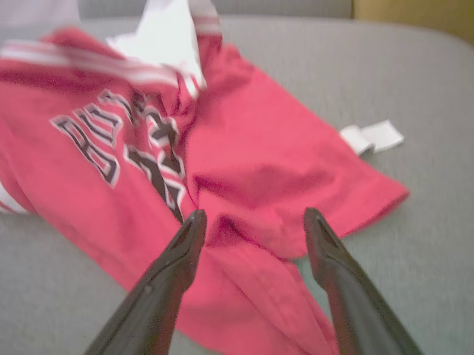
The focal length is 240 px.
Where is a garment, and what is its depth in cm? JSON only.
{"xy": [126, 143], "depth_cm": 19.5}
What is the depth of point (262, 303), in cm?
15.3
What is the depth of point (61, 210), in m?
0.17
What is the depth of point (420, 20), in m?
0.39
